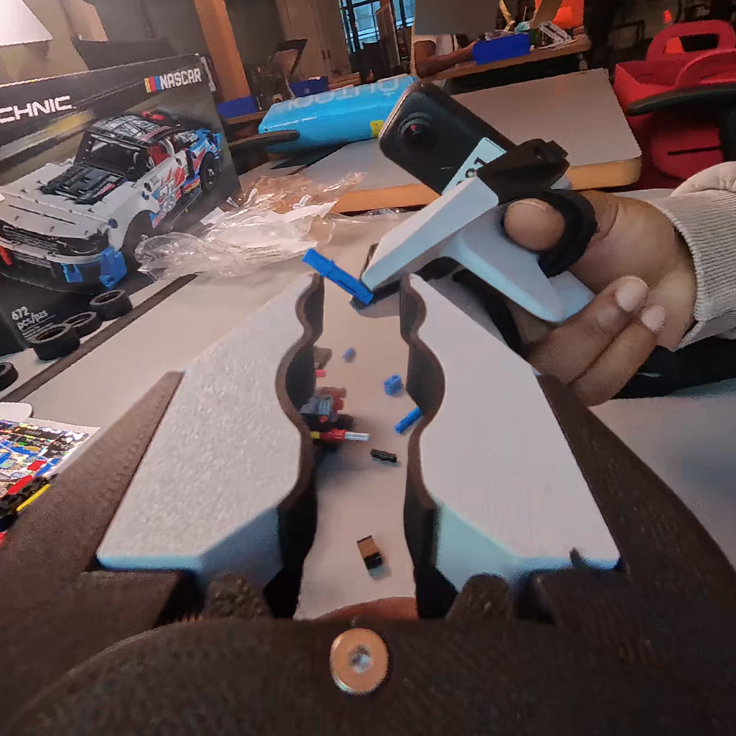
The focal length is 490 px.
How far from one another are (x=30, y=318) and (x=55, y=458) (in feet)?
0.879

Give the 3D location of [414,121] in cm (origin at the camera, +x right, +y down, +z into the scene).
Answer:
(2.5, -13.6, 25.5)

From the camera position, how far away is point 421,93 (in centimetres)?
24.8

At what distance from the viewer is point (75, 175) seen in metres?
0.554

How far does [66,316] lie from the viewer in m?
0.582

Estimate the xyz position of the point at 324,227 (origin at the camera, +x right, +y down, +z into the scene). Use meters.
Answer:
(-0.060, -0.194, 0.644)

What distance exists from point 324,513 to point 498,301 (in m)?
0.148

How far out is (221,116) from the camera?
306.9 cm

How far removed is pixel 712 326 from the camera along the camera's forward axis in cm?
23.5

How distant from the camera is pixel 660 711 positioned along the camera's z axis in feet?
0.166

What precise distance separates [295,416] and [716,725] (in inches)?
2.53

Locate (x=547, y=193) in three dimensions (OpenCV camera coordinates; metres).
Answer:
(0.066, -0.066, 0.175)

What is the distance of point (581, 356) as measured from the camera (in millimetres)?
201

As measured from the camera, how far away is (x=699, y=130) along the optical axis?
0.865 m

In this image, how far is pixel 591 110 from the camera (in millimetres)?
901
